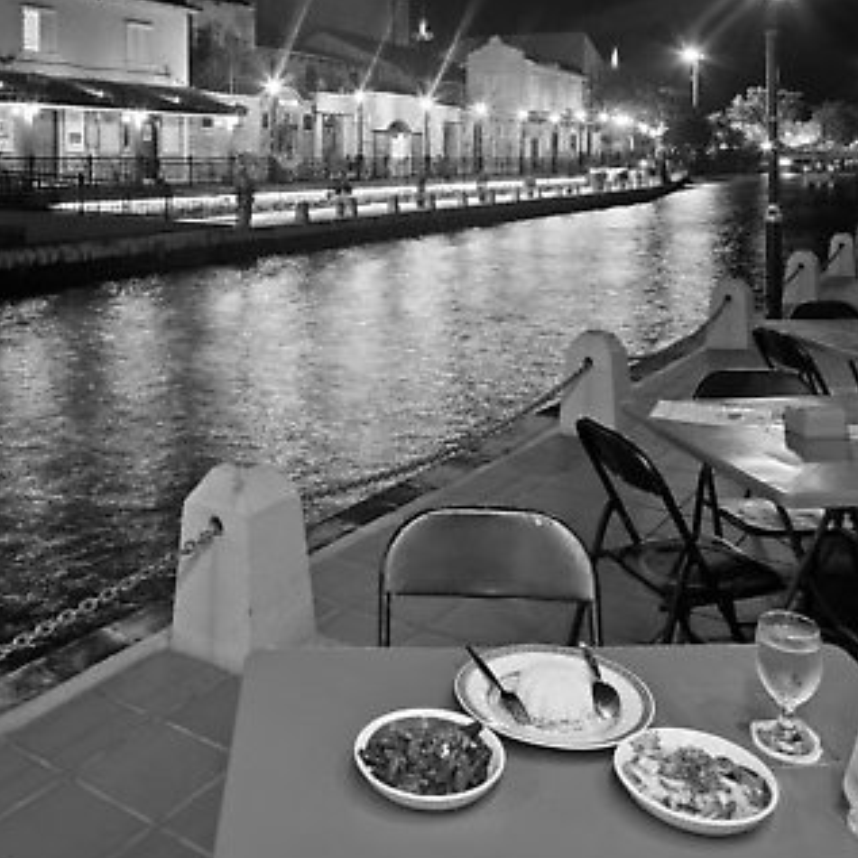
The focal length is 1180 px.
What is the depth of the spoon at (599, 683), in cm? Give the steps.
Edges: (590, 646), (606, 718)
True size across the view ~ 13.8 cm
Apparent size = sqrt((606 - 590)**2 + (718 - 646)**2) = 74 px
Distance = focal length * true size / apparent size = 1180 * 13.8 / 74 = 220.1 cm
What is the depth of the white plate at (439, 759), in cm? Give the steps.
Edges: (352, 757), (506, 757)
True size across the view ~ 24.9 cm
Apparent size = 506 - 352 = 154 px
Distance = focal length * true size / apparent size = 1180 * 24.9 / 154 = 190.8 cm
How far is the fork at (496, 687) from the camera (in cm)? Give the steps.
Edges: (467, 645), (526, 724)
True size across the view ~ 18.3 cm
Apparent size = sqrt((526 - 467)**2 + (724 - 645)**2) = 99 px
Distance = focal length * true size / apparent size = 1180 * 18.3 / 99 = 218.1 cm
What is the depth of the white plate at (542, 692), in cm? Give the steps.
Edges: (453, 690), (656, 706)
True size across the view ~ 38.5 cm
Apparent size = sqrt((656 - 453)**2 + (706 - 690)**2) = 204 px
Distance = focal length * true size / apparent size = 1180 * 38.5 / 204 = 222.7 cm
